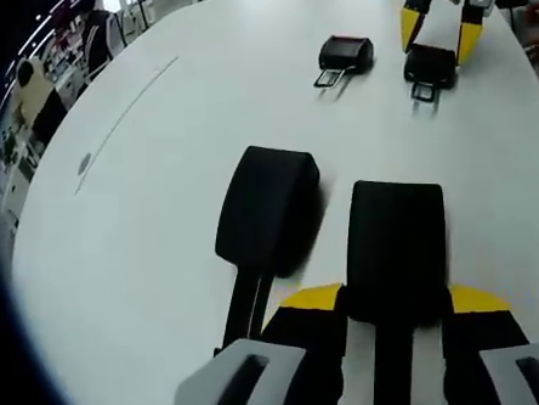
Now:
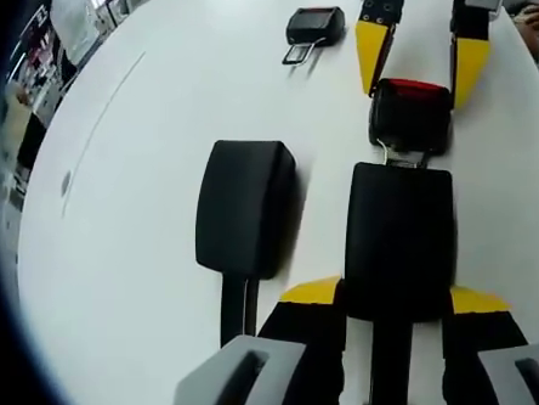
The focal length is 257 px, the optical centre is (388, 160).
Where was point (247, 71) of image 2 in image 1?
[278, 88]
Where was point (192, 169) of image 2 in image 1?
[218, 171]
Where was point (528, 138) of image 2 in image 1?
[537, 170]
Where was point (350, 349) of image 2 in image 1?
[350, 354]
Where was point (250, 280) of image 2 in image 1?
[264, 277]
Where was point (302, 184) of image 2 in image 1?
[324, 197]
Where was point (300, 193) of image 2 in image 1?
[322, 205]
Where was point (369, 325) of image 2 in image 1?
[372, 329]
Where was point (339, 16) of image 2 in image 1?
[368, 47]
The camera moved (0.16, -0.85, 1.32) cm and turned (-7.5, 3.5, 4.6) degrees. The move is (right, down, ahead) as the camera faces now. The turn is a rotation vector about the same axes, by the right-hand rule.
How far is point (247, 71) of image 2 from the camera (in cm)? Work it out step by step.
Same point in image 1: (278, 88)
Lens distortion: too large to triangulate
Depth ≈ 20.1 cm
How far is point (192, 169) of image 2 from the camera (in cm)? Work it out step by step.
Same point in image 1: (218, 171)
Lens distortion: too large to triangulate
Depth ≈ 15.1 cm
